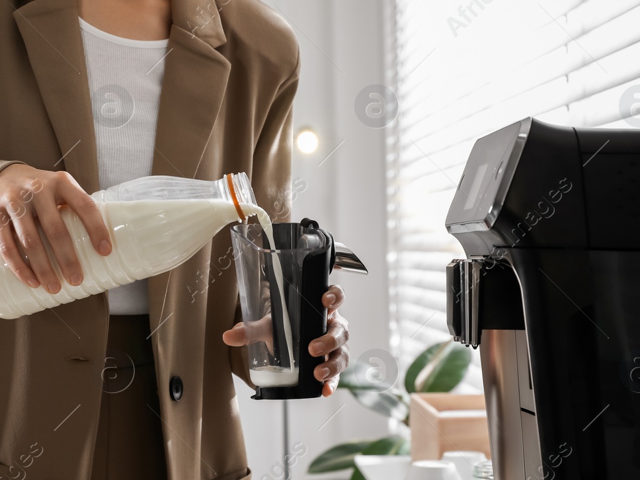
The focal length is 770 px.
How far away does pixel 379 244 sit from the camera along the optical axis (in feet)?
9.64

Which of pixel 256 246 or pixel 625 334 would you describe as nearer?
pixel 625 334

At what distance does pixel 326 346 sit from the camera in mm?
795

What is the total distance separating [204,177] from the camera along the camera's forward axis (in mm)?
942

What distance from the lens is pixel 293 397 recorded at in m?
0.79

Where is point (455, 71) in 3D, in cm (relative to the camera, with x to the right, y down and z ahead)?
(36, -46, 212)

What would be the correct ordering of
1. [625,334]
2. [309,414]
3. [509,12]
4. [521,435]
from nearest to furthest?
[625,334], [521,435], [509,12], [309,414]

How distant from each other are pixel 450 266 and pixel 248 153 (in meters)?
0.46

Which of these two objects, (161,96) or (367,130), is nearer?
(161,96)

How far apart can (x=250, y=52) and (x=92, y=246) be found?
44 cm

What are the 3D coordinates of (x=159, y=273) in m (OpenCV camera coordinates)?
(-0.17, 0.04, 0.82)

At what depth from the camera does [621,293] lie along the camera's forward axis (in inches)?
20.5

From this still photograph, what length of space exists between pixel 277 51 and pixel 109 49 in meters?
0.25

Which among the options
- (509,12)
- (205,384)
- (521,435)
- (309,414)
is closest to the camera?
(521,435)

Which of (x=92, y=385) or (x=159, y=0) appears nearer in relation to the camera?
(x=92, y=385)

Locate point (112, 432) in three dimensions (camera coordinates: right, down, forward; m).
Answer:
(-0.23, 0.22, 0.85)

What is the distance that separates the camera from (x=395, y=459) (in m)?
1.83

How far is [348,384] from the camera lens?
198cm

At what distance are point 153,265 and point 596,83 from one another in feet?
2.91

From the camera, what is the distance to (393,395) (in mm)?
1968

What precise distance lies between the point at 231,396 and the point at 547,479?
54 centimetres

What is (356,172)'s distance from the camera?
2.94 meters
